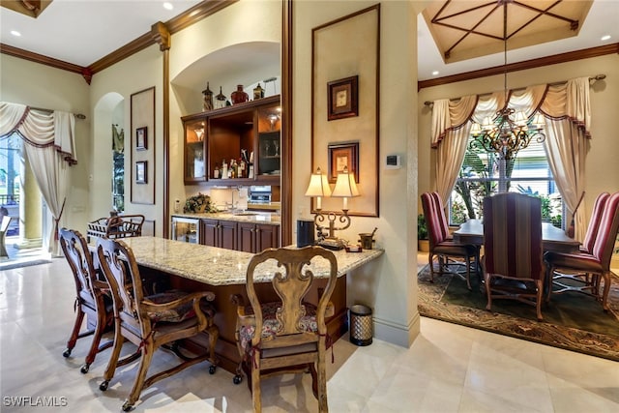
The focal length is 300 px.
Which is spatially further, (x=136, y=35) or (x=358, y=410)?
(x=136, y=35)

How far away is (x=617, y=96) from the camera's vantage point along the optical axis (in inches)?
180

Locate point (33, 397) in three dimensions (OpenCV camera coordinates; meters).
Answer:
(-1.74, 1.20, 1.87)

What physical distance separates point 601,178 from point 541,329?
138 inches

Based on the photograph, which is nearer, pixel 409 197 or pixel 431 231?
pixel 409 197

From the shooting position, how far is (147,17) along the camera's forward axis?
4238 mm

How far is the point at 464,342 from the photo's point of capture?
8.47 feet

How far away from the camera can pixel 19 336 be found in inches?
104

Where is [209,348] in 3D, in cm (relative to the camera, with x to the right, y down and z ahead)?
(-71, 102, 213)

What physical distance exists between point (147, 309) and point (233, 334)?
64 centimetres

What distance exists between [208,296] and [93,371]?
1.10m

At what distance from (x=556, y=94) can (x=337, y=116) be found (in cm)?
447

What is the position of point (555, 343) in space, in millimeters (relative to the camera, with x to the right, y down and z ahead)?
(2088, 1165, 2529)

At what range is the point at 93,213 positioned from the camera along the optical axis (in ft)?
19.9

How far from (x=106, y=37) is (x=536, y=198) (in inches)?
250

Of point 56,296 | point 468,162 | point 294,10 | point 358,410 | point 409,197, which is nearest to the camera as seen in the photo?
point 358,410

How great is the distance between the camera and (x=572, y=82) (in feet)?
15.7

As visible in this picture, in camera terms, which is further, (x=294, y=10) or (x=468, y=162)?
(x=468, y=162)

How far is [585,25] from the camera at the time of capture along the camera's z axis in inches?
158

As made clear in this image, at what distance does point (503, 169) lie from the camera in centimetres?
567

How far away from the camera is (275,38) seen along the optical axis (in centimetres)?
330

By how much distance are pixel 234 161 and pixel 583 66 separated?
5.74 metres

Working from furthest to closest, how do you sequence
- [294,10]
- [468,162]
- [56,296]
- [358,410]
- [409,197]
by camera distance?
[468,162], [56,296], [294,10], [409,197], [358,410]
